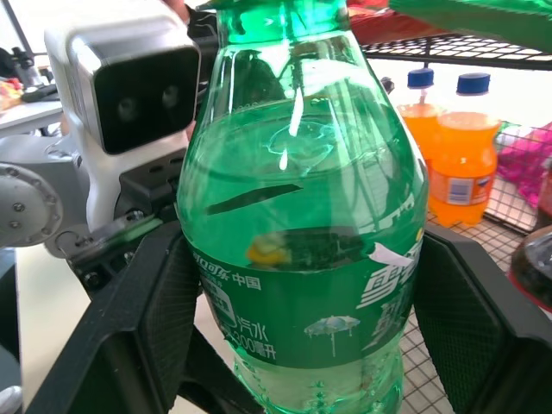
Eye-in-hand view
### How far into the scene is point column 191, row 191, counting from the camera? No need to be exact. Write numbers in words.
Three inches.

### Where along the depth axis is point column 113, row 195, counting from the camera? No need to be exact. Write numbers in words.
Five inches.

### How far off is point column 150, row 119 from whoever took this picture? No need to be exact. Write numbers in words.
Five inches.

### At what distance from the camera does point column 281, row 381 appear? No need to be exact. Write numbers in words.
Three inches.

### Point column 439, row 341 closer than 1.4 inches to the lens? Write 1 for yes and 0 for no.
0

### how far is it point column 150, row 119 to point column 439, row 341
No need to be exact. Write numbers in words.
Four inches.

